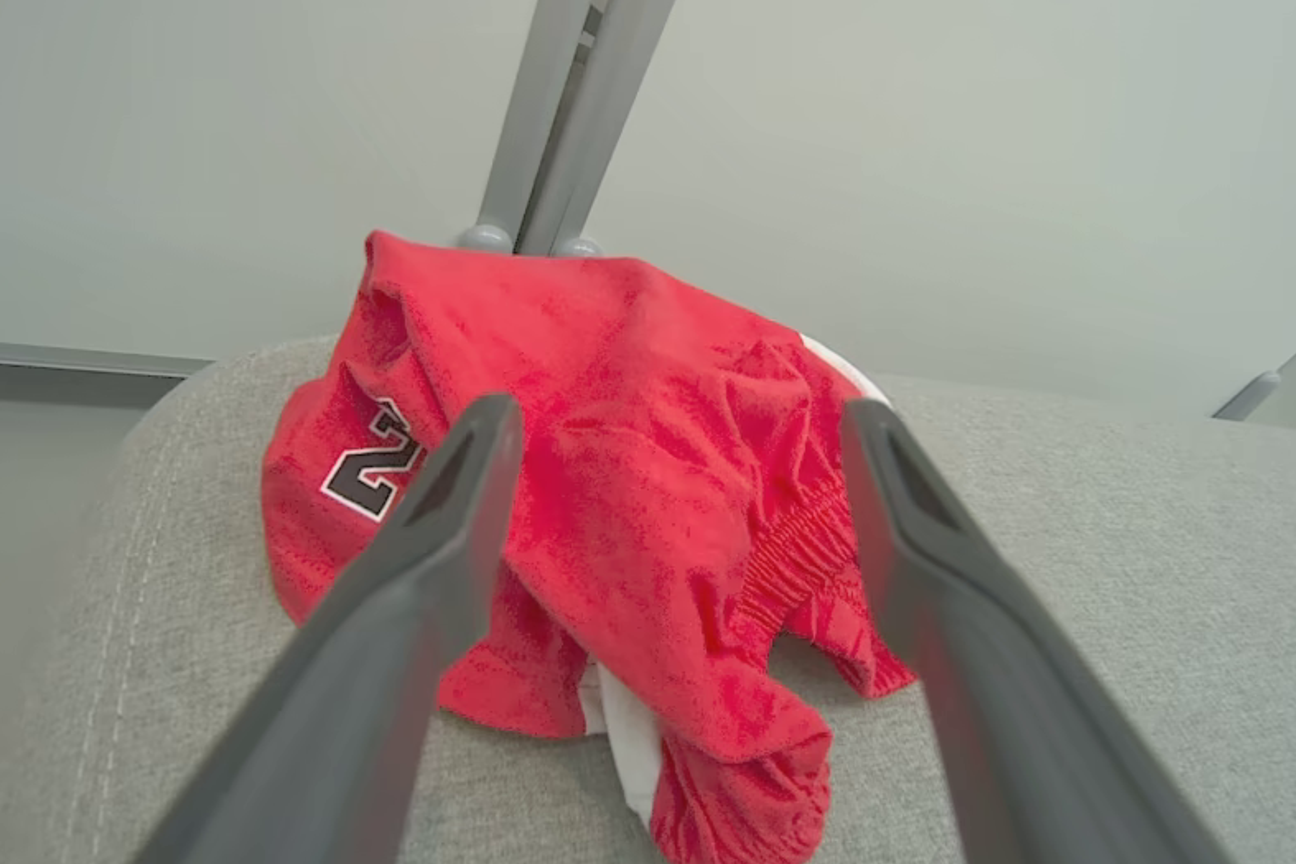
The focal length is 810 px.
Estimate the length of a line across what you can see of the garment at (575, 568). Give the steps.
True span ≈ 13.8 cm
Edge pixels: (475, 719), (747, 311)
Span in the image = √((747 - 475)² + (719 - 311)²) = 490 px
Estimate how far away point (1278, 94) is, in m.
0.68
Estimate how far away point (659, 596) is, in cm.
16.5
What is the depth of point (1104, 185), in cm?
70.9
